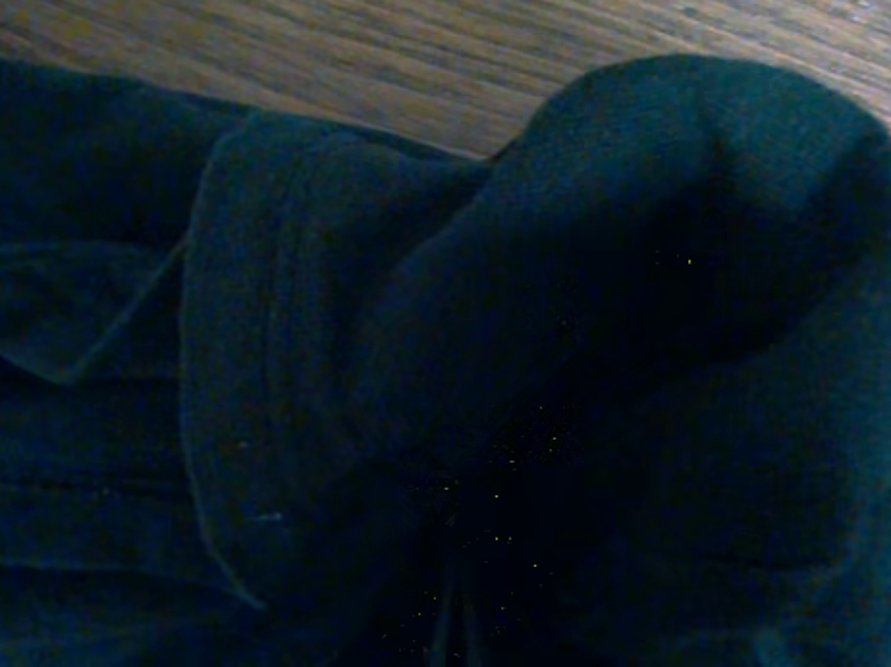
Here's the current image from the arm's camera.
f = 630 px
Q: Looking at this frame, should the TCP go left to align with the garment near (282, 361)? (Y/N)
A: Y.
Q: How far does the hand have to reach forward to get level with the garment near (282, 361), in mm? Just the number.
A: 8
